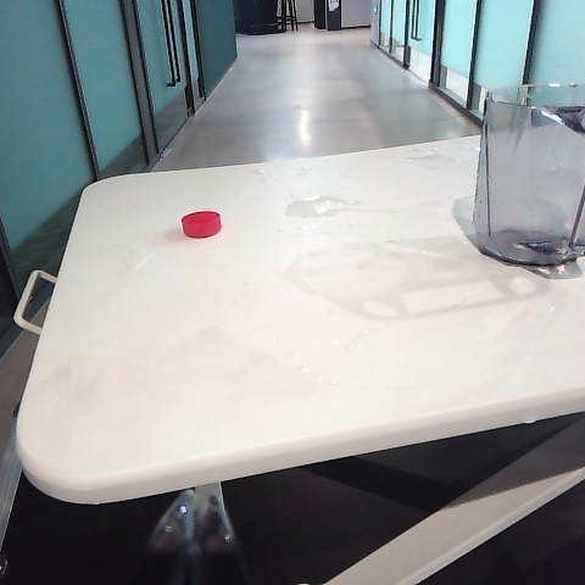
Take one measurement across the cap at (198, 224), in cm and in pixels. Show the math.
Physical size: about 3.3 cm
Edges: (182, 224), (222, 224)
Apparent size = 222 - 182 = 40 px
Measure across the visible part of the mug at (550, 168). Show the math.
Physical size: about 11.3 cm
Edges: (538, 267), (562, 84)
Apparent size = sqrt((562 - 538)^2 + (267 - 84)^2) = 185 px
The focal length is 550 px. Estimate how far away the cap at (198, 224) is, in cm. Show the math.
Distance from the camera = focal length * physical size / apparent size = 550 * 3.3 / 40 = 45.4 cm
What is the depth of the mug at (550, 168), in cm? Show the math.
Distance from the camera = focal length * physical size / apparent size = 550 * 11.3 / 185 = 33.6 cm
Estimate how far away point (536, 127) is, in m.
0.31
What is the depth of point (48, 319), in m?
0.35
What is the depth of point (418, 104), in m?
4.50
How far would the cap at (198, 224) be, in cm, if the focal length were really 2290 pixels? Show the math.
Distance from the camera = focal length * physical size / apparent size = 2290 * 3.3 / 40 = 188.9 cm
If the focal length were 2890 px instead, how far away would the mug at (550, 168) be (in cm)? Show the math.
Distance from the camera = focal length * physical size / apparent size = 2890 * 11.3 / 185 = 176.5 cm
